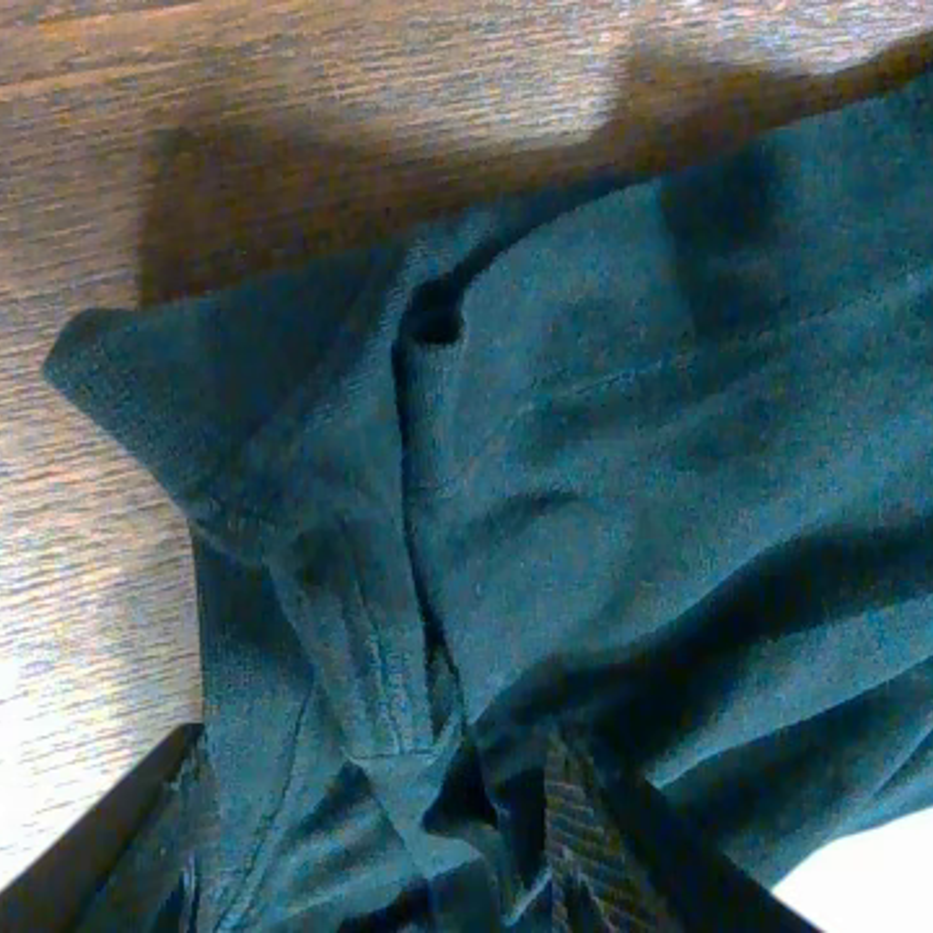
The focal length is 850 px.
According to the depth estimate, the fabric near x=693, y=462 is 0.140 m from the camera.
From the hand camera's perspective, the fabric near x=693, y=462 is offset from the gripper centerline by 0.011 m up.
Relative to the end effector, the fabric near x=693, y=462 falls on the right.
